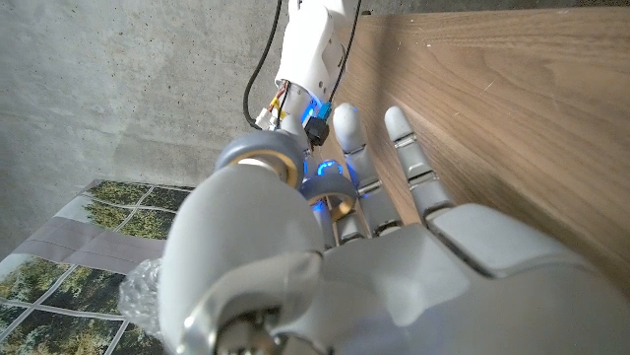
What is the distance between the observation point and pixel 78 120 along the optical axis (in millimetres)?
859

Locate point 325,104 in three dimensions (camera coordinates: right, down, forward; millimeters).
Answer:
(20, -96, 291)

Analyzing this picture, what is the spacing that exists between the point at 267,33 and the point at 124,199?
80.8cm

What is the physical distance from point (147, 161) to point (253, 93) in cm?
56.1

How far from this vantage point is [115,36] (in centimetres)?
73.4

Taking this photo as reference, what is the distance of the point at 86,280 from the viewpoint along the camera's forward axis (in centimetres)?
59.6

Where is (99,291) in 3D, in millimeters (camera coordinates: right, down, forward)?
(-564, 266, 587)

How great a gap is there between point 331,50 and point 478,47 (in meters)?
0.16

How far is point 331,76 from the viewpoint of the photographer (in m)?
0.29

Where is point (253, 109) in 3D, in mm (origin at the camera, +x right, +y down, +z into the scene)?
(-232, -275, 897)

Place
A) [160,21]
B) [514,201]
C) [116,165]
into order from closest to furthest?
[514,201] < [160,21] < [116,165]

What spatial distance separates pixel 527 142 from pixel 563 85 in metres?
0.04

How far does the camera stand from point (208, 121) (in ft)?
2.96

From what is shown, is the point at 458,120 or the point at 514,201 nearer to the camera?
the point at 514,201

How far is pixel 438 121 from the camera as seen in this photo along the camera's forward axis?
0.858 ft

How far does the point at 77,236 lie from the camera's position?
0.68m

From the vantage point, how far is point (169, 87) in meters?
0.83

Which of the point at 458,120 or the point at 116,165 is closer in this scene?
the point at 458,120

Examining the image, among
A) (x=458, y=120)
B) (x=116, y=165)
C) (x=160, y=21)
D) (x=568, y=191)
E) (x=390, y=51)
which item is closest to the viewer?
(x=568, y=191)

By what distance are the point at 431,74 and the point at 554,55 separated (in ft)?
0.43

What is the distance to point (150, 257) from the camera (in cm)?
71.5

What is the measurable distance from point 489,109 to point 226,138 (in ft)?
3.00

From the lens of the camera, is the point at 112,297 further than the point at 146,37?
No
